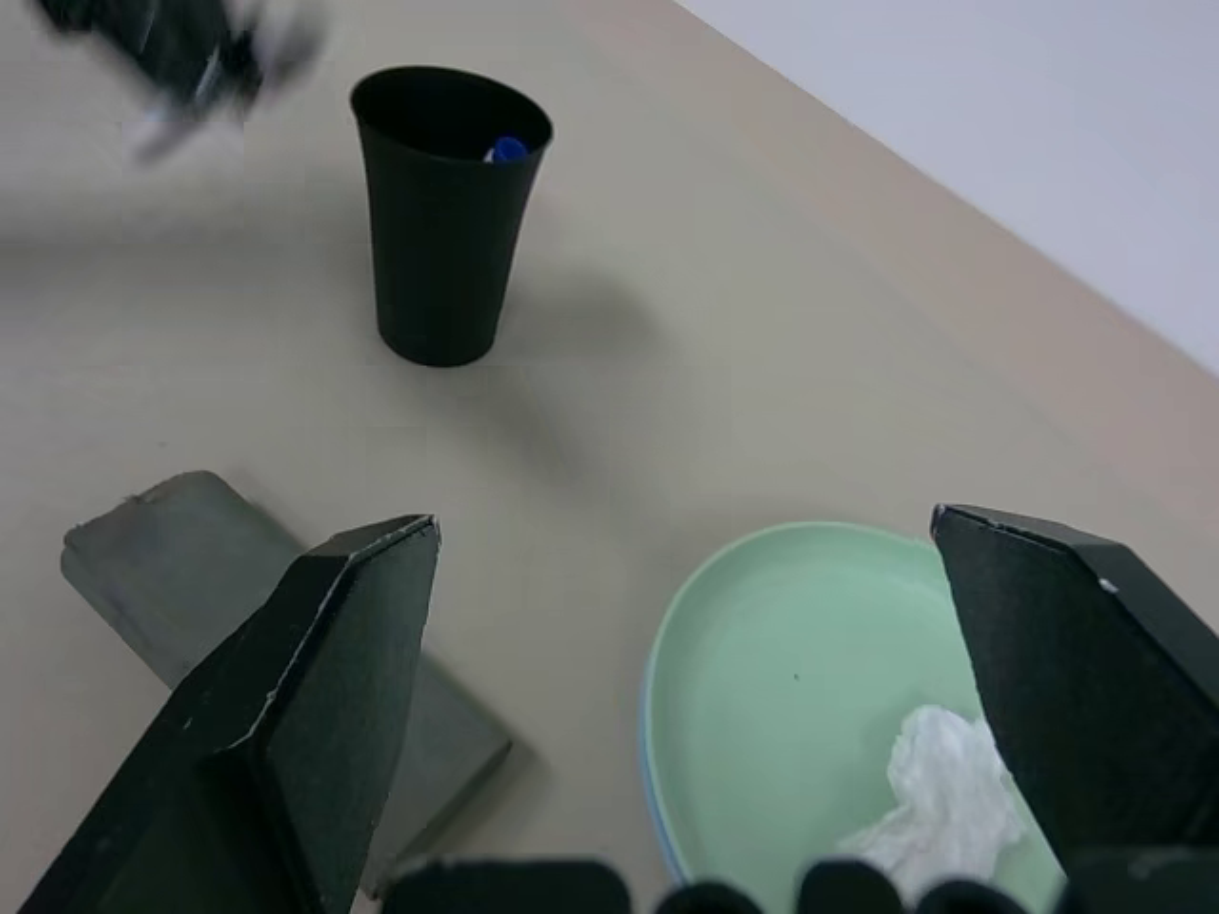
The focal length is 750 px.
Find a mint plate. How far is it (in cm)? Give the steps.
Location: (802, 667)
Edges: (680, 592), (894, 801)
Span in the image = √((894 − 680)² + (801 − 592)²) = 299 px
Real span ≈ 10.5 cm
Distance = focal length × real span ÷ span in the image = 750 × 10.5 ÷ 299 = 26.3 cm
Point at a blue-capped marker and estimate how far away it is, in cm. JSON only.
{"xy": [505, 147], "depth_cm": 32.2}
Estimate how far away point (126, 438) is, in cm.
30.2
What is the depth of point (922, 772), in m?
0.268
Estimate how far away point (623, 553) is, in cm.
31.7
